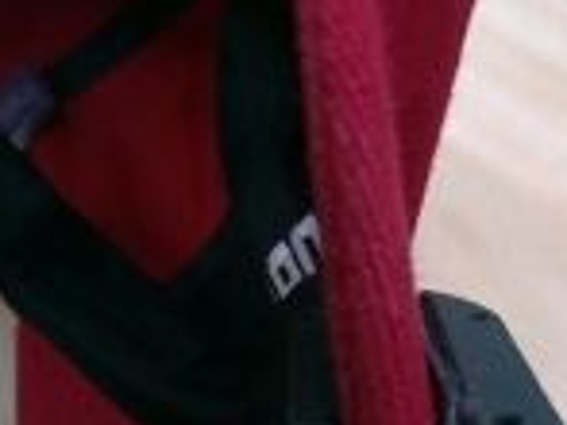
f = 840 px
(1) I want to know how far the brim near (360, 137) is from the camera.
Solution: The estimated depth of the brim near (360, 137) from the camera is 74 mm.
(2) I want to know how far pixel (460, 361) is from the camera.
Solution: The estimated depth of pixel (460, 361) from the camera is 92 mm.
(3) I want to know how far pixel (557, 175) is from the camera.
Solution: The estimated depth of pixel (557, 175) from the camera is 371 mm.
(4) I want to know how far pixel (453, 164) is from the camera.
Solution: The estimated depth of pixel (453, 164) from the camera is 354 mm.
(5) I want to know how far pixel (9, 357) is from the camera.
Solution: The estimated depth of pixel (9, 357) from the camera is 234 mm.
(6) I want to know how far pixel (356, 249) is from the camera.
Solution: The estimated depth of pixel (356, 249) from the camera is 74 mm.
